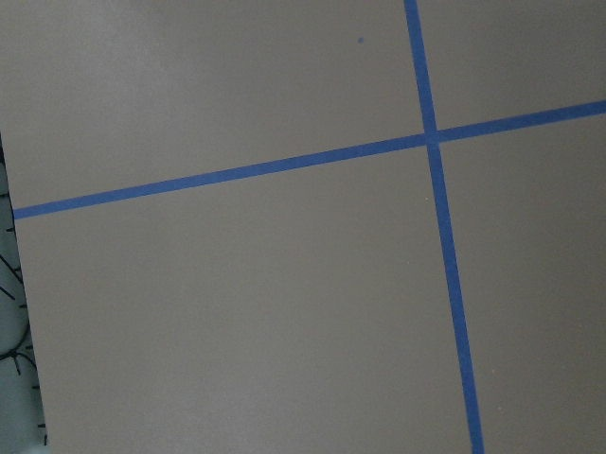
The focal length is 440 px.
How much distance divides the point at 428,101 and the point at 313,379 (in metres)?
0.26

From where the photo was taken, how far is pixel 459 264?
14.22 inches

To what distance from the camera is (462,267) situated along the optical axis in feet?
1.18

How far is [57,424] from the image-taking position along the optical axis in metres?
0.43

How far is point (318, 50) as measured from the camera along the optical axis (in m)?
0.37

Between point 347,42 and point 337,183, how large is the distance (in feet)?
0.39

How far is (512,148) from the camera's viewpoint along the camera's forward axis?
1.149 feet

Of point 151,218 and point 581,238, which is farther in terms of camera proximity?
point 151,218

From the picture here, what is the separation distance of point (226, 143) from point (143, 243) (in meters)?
0.12

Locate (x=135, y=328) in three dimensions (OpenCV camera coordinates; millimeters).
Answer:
(-158, 94, 415)

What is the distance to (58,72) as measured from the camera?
419mm

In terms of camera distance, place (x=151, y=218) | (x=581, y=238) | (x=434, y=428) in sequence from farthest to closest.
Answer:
(x=151, y=218)
(x=434, y=428)
(x=581, y=238)

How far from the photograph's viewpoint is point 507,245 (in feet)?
1.16

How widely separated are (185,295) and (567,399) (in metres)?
0.33

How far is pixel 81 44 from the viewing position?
1.357ft

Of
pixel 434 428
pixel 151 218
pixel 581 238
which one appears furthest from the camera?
pixel 151 218

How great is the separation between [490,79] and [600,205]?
0.429ft

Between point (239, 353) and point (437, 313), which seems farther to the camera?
point (239, 353)

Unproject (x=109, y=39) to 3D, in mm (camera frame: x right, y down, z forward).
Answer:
(-181, -177, 409)

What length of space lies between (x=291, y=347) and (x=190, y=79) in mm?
256

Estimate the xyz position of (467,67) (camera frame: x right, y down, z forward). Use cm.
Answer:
(13.2, -13.0, 35.4)

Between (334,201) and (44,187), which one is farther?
(44,187)

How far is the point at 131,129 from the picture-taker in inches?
16.07
